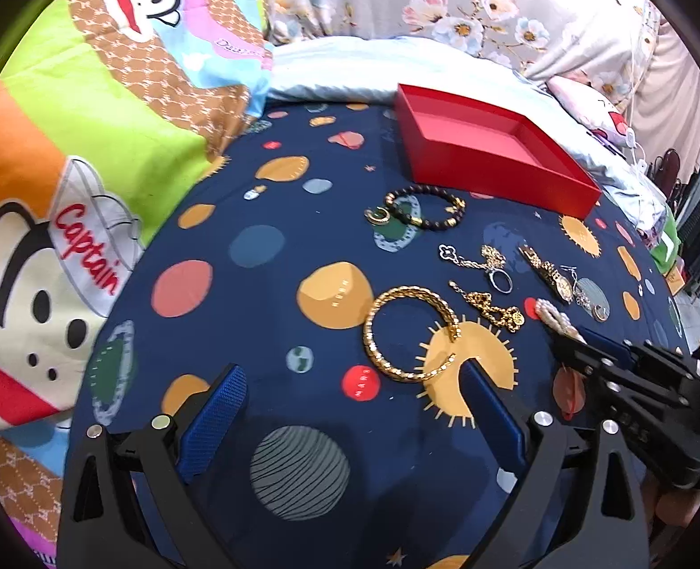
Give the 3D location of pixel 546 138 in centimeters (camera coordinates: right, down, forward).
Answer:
(30.5, -22.7, 30.0)

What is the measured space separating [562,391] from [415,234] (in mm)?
160

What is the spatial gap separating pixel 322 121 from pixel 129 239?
0.947 ft

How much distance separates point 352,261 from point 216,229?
0.111m

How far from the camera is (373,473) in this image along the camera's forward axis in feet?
0.353

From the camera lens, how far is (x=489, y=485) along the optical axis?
0.332 ft

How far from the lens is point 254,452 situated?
10.9 cm

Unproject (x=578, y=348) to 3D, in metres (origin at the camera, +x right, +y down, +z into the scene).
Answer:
(0.145, 0.041, 0.126)

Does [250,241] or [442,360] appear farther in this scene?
[250,241]

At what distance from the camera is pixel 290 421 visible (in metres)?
0.121

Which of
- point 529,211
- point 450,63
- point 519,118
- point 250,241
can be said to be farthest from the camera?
point 450,63

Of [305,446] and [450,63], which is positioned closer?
[305,446]

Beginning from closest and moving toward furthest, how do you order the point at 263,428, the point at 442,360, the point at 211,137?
the point at 263,428, the point at 442,360, the point at 211,137

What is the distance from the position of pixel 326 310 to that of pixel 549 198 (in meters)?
0.268

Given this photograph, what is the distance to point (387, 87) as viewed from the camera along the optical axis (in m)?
0.360

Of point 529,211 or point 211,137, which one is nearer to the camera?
point 529,211

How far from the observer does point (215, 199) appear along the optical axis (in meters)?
0.220

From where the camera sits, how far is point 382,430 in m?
0.121

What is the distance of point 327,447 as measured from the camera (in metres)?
0.115

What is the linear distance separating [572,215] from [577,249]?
0.215ft

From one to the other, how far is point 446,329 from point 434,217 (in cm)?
10.3

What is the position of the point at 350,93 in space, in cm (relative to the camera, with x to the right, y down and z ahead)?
(0.1, -30.5, 36.3)

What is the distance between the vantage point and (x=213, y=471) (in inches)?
3.91
